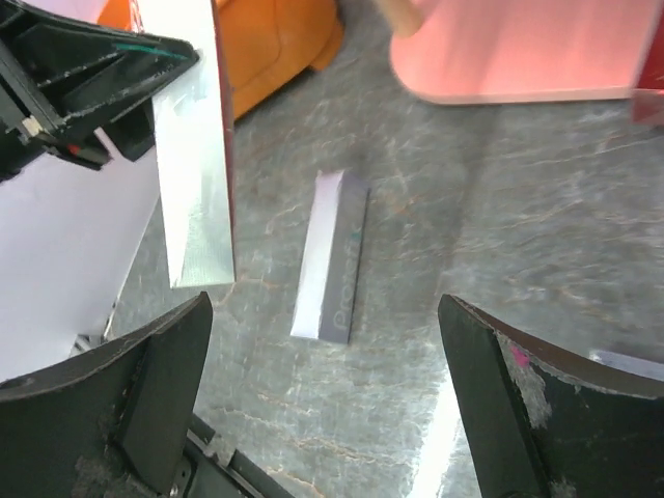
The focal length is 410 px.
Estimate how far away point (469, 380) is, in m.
0.119
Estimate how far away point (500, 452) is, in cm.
9.9
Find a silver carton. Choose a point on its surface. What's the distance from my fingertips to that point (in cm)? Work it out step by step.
Where the fingertips would meet: at (324, 306), depth ~ 14.9 cm
Silver carton: at (332, 254), depth ~ 38.7 cm
Forward = object depth - fingertip depth = 38.7 - 14.9 = 23.8 cm
Right of the fingertips ~ 0.4 cm
Down from the fingertips ~ -1.6 cm
Straight-line distance = sqrt(forward**2 + right**2 + down**2) = sqrt(23.8**2 + 0.4**2 + (-1.6)**2) = 23.9 cm
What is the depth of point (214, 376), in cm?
49.5
